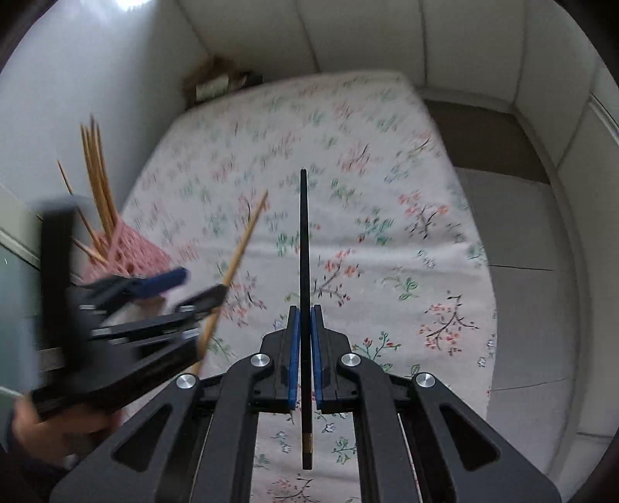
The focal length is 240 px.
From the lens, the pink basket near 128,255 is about 0.22 m away.
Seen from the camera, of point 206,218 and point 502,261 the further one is point 502,261.
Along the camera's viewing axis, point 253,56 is 0.64 m out.
